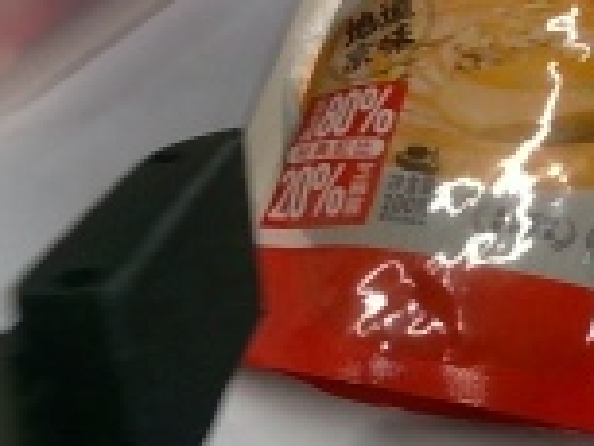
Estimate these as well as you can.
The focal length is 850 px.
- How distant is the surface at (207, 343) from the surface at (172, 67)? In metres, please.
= 0.11
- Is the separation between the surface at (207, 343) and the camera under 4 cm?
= No.
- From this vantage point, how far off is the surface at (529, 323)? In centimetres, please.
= 13
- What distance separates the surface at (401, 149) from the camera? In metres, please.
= 0.15
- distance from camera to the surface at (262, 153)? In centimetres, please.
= 17
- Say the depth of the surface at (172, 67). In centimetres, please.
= 19
